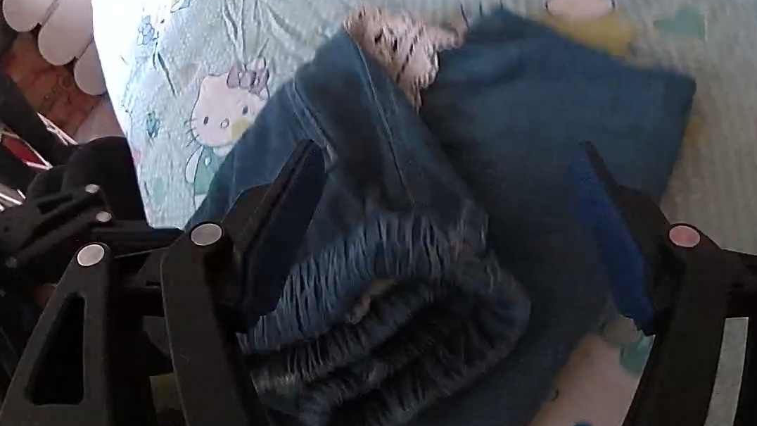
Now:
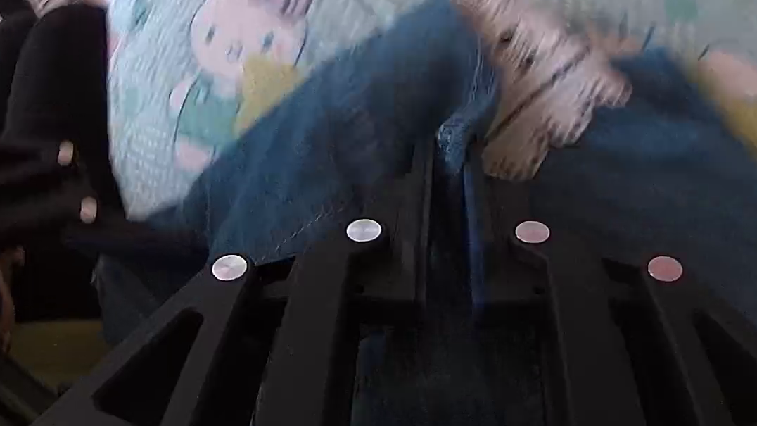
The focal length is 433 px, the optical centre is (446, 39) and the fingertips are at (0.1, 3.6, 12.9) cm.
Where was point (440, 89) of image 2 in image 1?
[347, 86]
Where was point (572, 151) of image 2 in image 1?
[439, 89]
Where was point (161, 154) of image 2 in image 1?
[187, 214]
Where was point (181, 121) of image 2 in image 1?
[196, 184]
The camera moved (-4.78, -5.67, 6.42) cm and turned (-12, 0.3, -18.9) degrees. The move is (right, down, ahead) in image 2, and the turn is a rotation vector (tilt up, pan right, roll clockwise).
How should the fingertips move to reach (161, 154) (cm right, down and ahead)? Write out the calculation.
In image 1: (187, 214)
Lens distortion: large, but it mostly cancels out here
With the camera's turn undone = (187, 214) rotated by (12, -0.3, 18.9) degrees = (167, 29)
Disparity in y = 29 - 154 = -125 px
Pixels from centre = 29 - 39 = -10 px
Depth = (focal length * move down - pixels from centre * move ahead) / disparity = (433 * (-5.67) - (-10) * 6.42) / (-125) = (-2455.11 - (-64.2)) / (-125) = -2390.91 / (-125) = 19.1 cm
Right of the camera: about -15.4 cm
Down from the camera: about 6.3 cm
From the fingertips = (right, down, depth) - fingertips = (-15.4, 6.3, 19.1) - (0.1, 3.6, 12.9) = (-15.5, 2.7, 6.2) cm
Would closing now pinch that exact spot? no
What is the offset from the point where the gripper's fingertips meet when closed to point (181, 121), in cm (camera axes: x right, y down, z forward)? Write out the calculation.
In image 1: (196, 184)
Lens distortion: large, but it mostly cancels out here
With the camera's turn undone = (196, 184) rotated by (12, -0.3, 18.9) degrees = (182, 5)
Disparity in y = 5 - 121 = -116 px
Pixels from centre = 5 - 39 = -34 px
Depth = (focal length * move down - pixels from centre * move ahead) / disparity = (433 * (-5.67) - (-34) * 6.42) / (-116) = (-2455.11 - (-218.28)) / (-116) = -2236.83 / (-116) = 19.3 cm
Right of the camera: about -13.9 cm
Down from the camera: about 4.3 cm
From the fingertips = (right, down, depth) - fingertips = (-13.9, 4.3, 19.3) - (0.1, 3.6, 12.9) = (-14.0, 0.7, 6.4) cm
Would closing now pinch that exact spot? no
